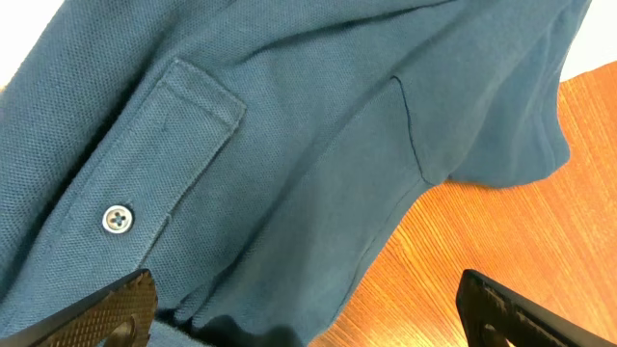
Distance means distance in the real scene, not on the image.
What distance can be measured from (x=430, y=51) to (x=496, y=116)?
8.9 cm

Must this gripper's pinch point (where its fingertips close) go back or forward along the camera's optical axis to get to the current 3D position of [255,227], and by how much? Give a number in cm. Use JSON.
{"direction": "forward", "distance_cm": 5.5}

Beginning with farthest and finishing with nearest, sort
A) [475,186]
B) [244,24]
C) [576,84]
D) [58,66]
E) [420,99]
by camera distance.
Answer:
1. [576,84]
2. [475,186]
3. [420,99]
4. [244,24]
5. [58,66]

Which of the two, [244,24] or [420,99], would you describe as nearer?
[244,24]

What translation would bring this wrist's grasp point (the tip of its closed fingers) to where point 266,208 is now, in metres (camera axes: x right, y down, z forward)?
(-0.020, -0.017, 0.056)

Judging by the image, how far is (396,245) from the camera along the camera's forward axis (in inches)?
8.92

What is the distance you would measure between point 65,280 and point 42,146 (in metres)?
0.05

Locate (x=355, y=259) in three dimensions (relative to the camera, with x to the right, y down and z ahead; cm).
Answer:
(2.8, 5.3, 19.6)

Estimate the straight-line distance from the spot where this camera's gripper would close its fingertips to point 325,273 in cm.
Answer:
9.0

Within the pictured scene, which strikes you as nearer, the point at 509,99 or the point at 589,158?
the point at 509,99

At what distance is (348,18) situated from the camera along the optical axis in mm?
146

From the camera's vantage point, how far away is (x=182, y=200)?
0.432 feet

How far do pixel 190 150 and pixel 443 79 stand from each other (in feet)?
0.45

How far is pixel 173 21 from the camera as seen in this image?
122 mm

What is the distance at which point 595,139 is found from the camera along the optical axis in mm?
288

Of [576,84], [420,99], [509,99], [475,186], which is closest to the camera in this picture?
[420,99]

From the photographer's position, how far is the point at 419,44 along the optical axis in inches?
6.47

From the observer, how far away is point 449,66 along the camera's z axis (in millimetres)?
172

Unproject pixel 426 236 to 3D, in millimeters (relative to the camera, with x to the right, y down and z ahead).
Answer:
(88, 47, 235)

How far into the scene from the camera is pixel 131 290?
8.3 cm

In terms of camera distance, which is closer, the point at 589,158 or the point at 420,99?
the point at 420,99

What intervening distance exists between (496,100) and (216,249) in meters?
0.21

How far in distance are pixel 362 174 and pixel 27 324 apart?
161 millimetres

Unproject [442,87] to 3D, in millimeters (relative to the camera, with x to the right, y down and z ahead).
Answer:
(74, -49, 173)

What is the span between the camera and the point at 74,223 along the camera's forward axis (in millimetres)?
118

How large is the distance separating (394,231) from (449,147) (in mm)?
70

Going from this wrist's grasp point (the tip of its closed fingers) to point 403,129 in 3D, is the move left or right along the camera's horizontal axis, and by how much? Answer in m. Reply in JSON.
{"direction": "right", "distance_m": 0.053}
